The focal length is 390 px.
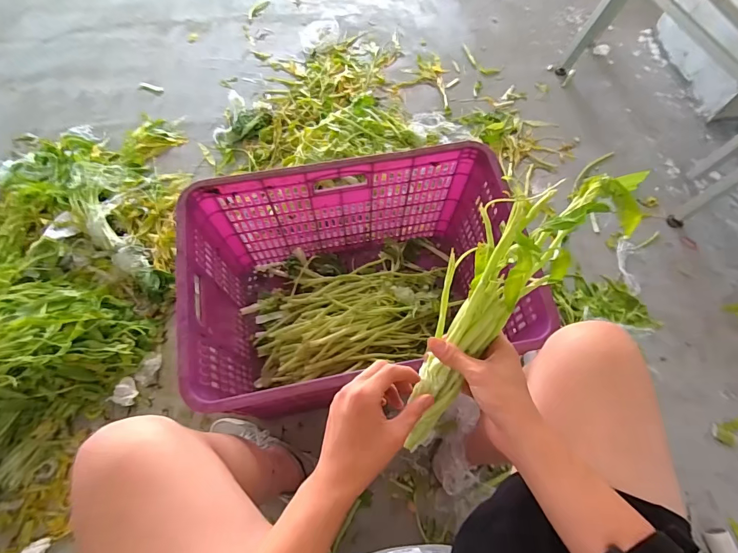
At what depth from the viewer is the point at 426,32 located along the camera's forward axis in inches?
57.11

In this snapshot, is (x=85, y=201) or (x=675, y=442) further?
(x=85, y=201)

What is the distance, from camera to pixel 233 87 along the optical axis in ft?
4.39

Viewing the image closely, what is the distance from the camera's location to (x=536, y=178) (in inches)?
47.52

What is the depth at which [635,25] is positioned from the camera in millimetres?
1433

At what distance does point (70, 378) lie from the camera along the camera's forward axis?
2.922 ft

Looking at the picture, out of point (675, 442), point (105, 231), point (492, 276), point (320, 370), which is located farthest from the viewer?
point (105, 231)

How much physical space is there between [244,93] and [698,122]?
4.862 ft

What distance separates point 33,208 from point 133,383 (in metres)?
0.55

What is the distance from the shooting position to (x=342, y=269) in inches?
41.50

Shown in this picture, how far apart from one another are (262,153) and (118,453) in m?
1.00

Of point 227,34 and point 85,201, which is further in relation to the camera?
point 227,34

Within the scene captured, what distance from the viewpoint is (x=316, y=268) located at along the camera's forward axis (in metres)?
1.02

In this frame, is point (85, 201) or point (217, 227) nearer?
point (217, 227)

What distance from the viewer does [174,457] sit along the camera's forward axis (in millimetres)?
421

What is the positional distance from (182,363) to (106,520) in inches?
10.31

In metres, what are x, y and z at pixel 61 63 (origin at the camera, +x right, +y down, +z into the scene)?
(-1.063, -0.737, 1.350)

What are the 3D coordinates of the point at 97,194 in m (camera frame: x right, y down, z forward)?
(-0.739, -0.222, 1.062)

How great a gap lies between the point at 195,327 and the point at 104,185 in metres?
0.68

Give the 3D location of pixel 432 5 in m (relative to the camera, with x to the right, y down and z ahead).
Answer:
(0.247, -1.057, 1.522)

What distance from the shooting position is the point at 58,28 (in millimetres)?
1402

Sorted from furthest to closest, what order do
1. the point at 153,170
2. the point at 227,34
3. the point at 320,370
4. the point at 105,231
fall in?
the point at 227,34 → the point at 153,170 → the point at 105,231 → the point at 320,370

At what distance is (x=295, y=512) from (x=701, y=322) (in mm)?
1182
